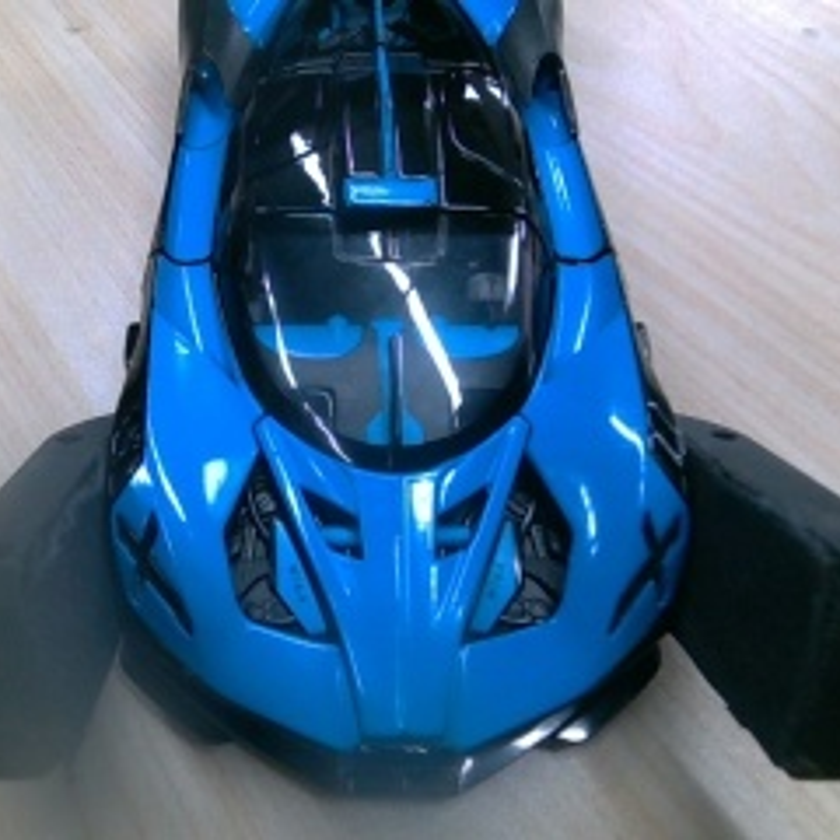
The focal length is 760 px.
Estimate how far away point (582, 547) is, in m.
0.083
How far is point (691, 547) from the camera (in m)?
0.077
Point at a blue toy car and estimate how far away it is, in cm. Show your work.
Location: (397, 460)
Endpoints: (124, 395), (659, 395)
Size in pixels = 659 - 124 = 535 px
Physical size ≈ 6.4 cm
Distance from the camera = focal length * physical size / size in pixels = 760 * 6.4 / 535 = 9.1 cm
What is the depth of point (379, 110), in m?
0.102
